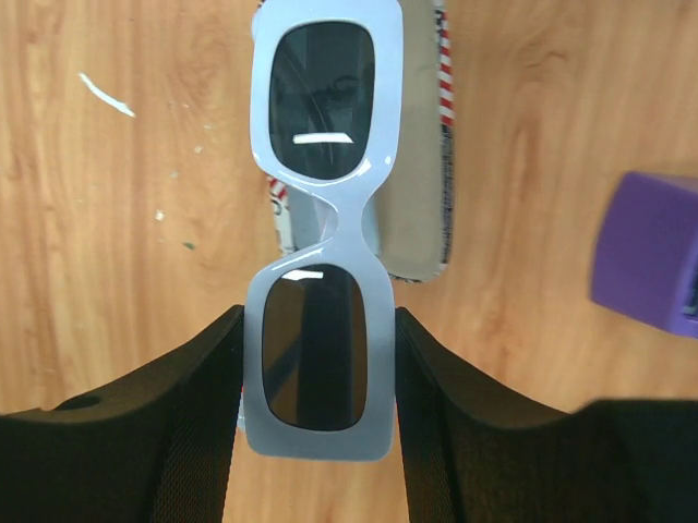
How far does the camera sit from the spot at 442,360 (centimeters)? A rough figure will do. It's about 10 cm away.
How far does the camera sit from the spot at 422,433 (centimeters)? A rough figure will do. It's about 10 cm away.
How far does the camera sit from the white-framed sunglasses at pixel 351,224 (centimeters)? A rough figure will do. It's about 13 cm away.
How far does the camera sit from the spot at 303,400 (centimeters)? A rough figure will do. It's about 14 cm away.
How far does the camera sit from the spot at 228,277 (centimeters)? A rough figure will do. It's about 30 cm away.
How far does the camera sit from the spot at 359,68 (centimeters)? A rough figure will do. It's about 14 cm away.
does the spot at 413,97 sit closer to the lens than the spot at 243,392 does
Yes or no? No
